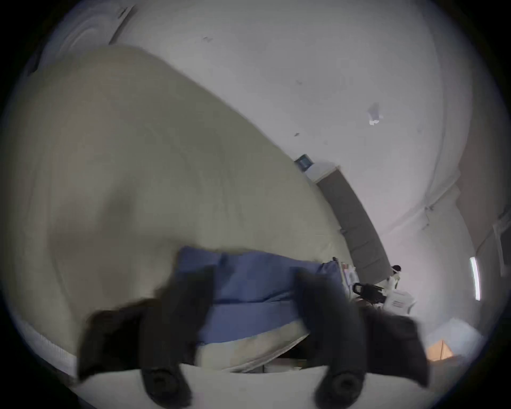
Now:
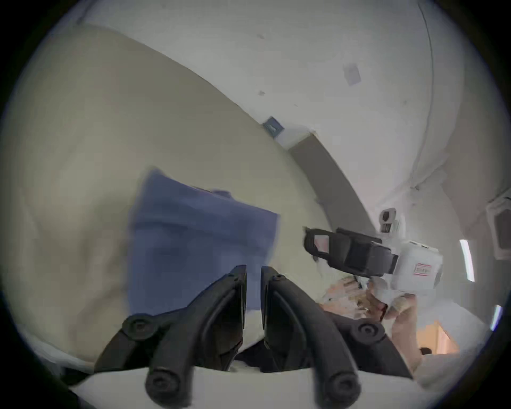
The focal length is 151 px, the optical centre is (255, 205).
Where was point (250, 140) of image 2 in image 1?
[294, 185]
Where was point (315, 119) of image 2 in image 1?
[340, 154]
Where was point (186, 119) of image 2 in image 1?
[261, 180]
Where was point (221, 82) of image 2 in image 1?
[263, 121]
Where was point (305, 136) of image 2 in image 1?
[331, 170]
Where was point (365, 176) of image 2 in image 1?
[381, 202]
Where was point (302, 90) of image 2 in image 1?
[332, 129]
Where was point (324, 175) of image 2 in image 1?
[346, 208]
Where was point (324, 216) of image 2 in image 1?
[346, 247]
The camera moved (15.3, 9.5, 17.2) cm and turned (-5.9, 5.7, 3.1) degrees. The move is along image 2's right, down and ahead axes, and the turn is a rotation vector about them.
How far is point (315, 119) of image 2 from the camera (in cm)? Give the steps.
Match in image 1: (340, 154)
Lens distortion: too large to triangulate
Estimated depth ≈ 118.9 cm
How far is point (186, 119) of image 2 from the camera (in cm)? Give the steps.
Match in image 1: (261, 180)
Lens distortion: too large to triangulate
Estimated depth ≈ 34.6 cm
